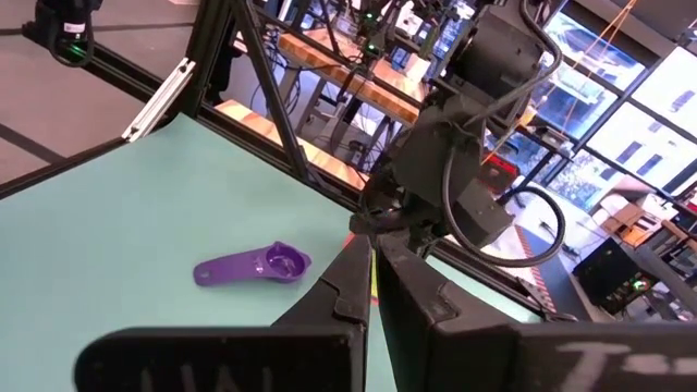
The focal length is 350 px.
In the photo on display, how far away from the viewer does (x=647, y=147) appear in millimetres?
3669

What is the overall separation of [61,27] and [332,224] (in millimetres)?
538

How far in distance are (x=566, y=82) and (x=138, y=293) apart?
425.1 cm

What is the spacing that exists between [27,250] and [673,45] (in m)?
4.689

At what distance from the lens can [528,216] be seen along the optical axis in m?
3.704

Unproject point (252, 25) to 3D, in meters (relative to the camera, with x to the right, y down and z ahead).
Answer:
(-0.138, -0.247, 0.519)

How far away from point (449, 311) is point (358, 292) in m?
0.017

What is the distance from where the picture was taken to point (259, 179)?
558 mm

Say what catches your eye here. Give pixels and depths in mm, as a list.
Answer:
- purple cup (256, 265): 400 mm

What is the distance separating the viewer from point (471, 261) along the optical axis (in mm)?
658

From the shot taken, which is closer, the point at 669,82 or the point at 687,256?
the point at 687,256

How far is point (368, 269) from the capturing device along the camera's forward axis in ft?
0.266

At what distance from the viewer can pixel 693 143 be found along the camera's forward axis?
355.1cm

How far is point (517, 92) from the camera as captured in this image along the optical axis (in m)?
0.269

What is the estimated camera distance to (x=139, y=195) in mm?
417

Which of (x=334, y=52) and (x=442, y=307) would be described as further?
(x=334, y=52)

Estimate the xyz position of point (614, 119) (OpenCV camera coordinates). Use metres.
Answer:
(2.774, -0.769, 3.622)

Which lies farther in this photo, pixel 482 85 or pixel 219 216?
pixel 219 216
